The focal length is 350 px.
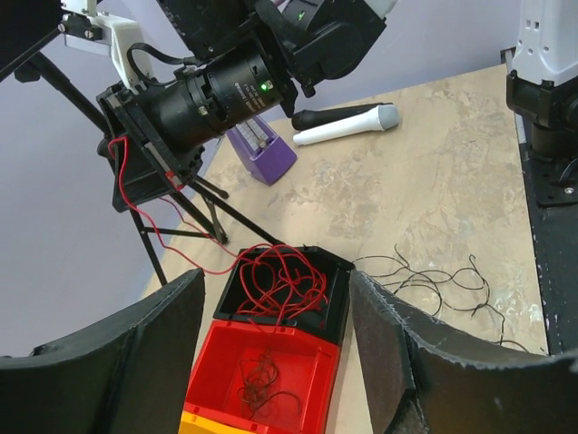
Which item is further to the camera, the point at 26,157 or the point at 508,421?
the point at 26,157

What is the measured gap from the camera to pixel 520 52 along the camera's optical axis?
40.1 cm

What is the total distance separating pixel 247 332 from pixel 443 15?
0.67 meters

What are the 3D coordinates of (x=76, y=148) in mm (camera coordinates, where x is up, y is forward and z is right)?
(134, 696, -417)

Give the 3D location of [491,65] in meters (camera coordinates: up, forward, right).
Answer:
(0.307, 0.706, 0.411)

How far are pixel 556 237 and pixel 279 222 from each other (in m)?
0.43

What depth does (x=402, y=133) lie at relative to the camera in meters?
0.68

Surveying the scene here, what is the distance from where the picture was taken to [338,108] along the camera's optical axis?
774 mm

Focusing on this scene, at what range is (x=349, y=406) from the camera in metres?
0.42

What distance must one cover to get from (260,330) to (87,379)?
41.2 centimetres

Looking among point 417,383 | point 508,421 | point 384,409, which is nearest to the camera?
point 508,421

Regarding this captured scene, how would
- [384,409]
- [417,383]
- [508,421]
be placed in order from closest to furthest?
[508,421], [417,383], [384,409]

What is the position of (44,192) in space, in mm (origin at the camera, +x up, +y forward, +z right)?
(44, 645, -444)

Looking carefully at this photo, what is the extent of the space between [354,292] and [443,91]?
0.69 meters

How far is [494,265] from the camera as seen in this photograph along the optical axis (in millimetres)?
447

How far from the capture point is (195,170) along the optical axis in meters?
0.34

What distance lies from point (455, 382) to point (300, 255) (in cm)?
46.1

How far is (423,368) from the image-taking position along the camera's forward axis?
0.07 meters

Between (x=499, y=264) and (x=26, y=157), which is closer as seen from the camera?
(x=499, y=264)

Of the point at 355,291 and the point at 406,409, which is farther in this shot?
the point at 355,291

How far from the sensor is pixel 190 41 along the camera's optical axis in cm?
25.8

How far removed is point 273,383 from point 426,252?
0.28 m

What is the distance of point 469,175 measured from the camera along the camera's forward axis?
54.8 cm
